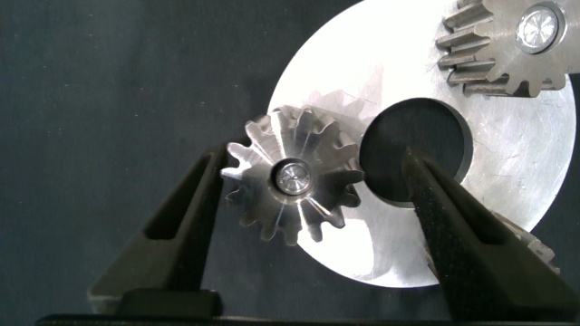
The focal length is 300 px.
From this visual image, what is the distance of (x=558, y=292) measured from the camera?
0.065 m

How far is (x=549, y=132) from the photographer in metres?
0.127

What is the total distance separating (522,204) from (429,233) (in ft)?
0.231

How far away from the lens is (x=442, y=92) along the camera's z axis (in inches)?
4.89

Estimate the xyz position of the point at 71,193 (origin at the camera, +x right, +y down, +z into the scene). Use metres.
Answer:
(-0.110, 0.015, 0.146)

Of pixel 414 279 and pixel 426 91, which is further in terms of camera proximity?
pixel 414 279

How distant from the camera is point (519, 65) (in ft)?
0.315

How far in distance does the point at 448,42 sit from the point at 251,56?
0.079 metres

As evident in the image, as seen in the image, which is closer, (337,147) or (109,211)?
(337,147)

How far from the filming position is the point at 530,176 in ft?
0.436

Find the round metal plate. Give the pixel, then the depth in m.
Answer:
[507, 163], 0.132 m

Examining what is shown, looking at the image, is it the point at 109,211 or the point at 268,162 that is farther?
the point at 109,211

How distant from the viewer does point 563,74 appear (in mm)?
95

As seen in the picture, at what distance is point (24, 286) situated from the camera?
16.0 cm

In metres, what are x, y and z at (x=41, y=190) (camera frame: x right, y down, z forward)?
(-0.125, 0.014, 0.146)

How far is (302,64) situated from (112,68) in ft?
0.280

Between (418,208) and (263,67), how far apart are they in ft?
0.285

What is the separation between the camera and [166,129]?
5.41 inches

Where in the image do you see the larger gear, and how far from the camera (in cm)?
(292,186), 10.1 cm
